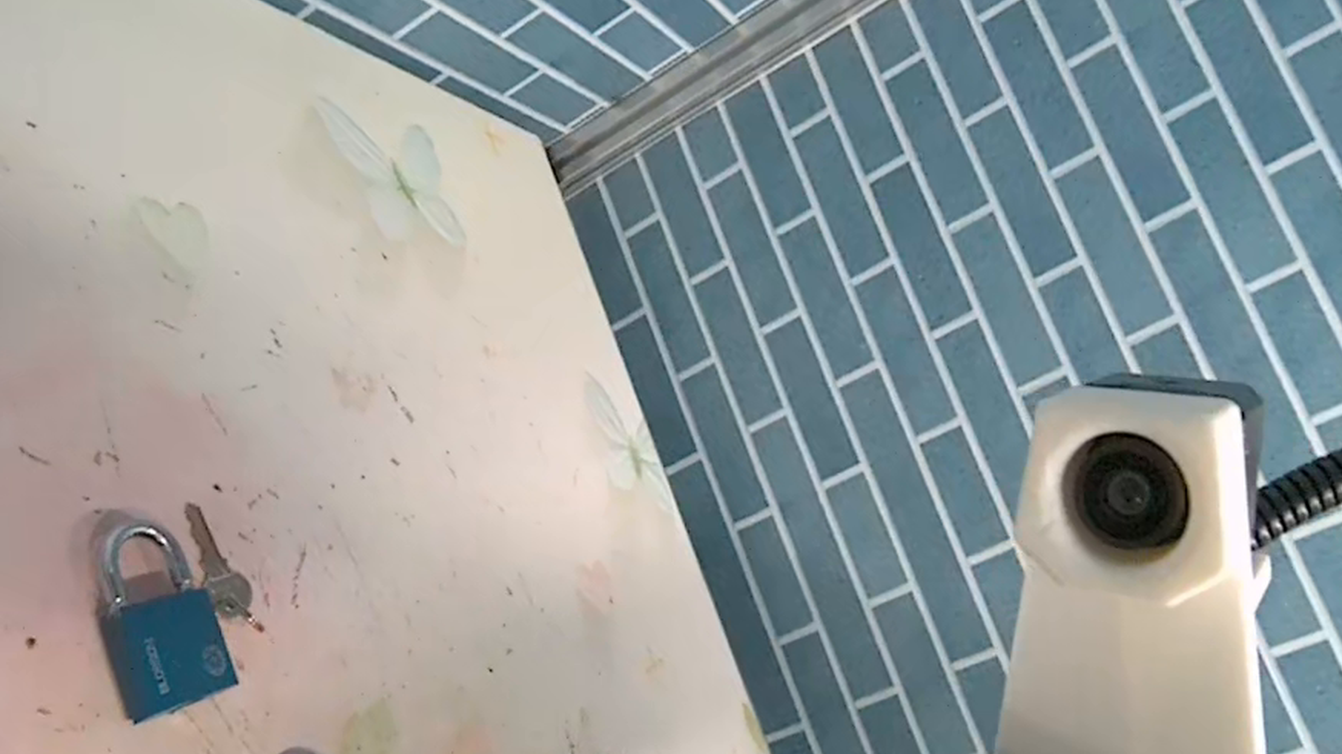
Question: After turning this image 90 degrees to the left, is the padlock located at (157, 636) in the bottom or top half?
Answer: Bottom

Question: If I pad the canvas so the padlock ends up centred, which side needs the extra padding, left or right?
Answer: Left

